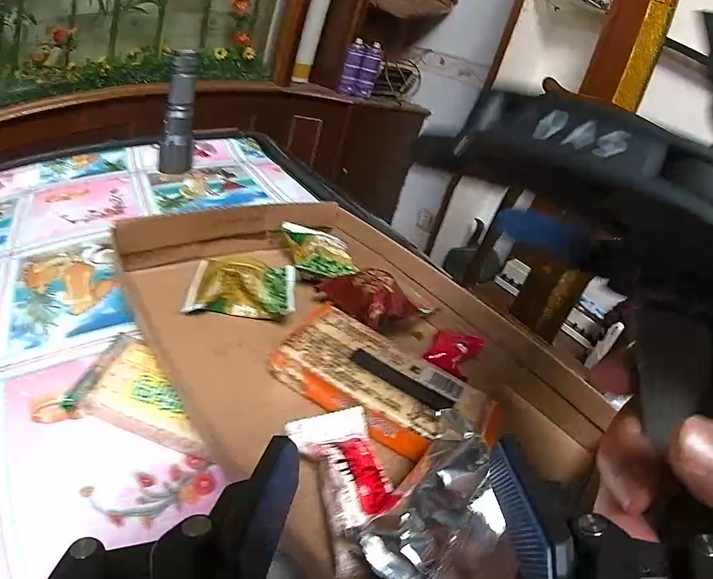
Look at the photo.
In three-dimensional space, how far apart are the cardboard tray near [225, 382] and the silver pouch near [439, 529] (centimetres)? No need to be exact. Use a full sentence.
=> The distance separating the cardboard tray near [225, 382] and the silver pouch near [439, 529] is roughly 13 cm.
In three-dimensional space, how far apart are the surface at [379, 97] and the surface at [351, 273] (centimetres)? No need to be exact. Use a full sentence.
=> The distance separating the surface at [379, 97] and the surface at [351, 273] is roughly 141 cm.
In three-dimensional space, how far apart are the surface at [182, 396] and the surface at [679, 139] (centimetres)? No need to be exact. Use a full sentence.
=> The distance separating the surface at [182, 396] and the surface at [679, 139] is roughly 21 cm.
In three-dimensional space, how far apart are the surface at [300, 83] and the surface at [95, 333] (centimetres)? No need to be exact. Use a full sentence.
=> The distance separating the surface at [300, 83] and the surface at [95, 333] is roughly 148 cm.
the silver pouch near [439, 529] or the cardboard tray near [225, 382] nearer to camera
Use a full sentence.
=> From the camera's viewpoint, the closer of the silver pouch near [439, 529] and the cardboard tray near [225, 382] is the silver pouch.
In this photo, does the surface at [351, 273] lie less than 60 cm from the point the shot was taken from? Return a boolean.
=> True
